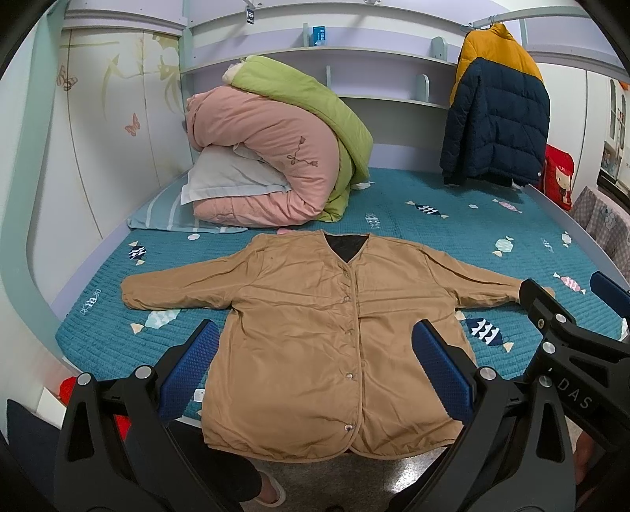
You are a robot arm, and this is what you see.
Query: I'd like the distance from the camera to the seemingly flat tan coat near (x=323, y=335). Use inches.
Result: 16 in
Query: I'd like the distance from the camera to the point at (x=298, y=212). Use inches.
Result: 27 in
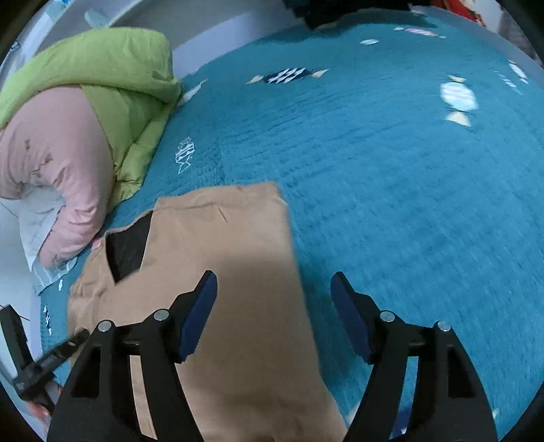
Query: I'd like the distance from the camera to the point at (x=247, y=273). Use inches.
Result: 6 in
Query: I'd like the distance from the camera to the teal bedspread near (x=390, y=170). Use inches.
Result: 7 in
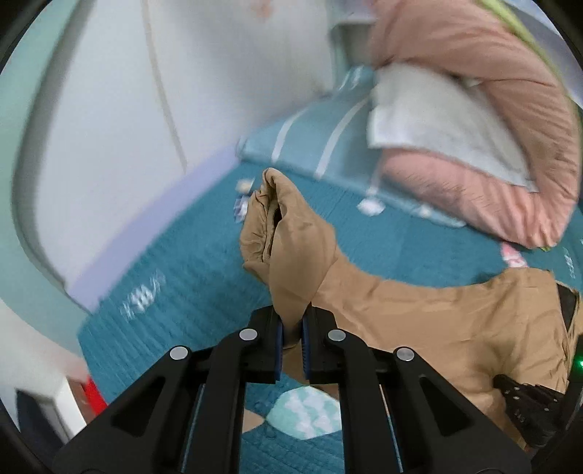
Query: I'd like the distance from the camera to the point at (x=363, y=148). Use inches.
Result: 15 in
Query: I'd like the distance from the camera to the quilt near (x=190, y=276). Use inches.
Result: 12 in
